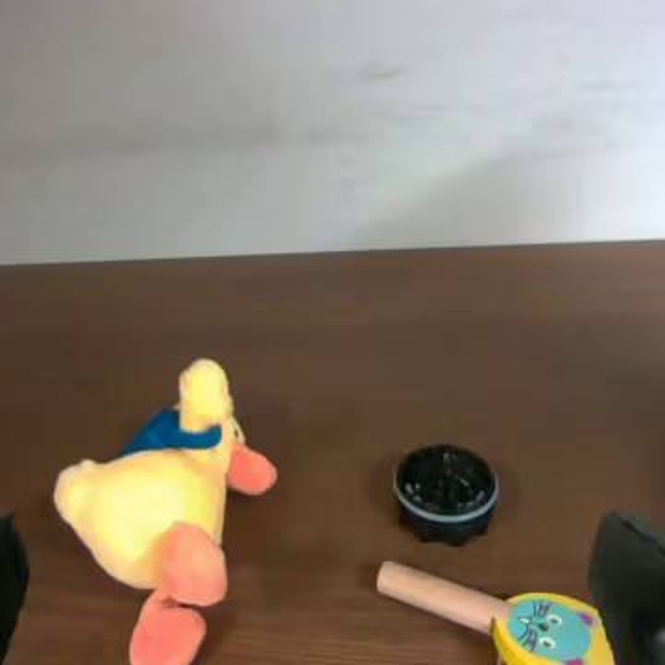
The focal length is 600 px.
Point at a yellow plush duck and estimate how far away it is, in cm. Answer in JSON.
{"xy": [139, 505], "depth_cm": 26.6}
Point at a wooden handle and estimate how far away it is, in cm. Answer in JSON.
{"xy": [451, 601], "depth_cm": 25.8}
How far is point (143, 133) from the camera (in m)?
0.600
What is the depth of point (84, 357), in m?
0.501
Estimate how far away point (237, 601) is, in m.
0.284
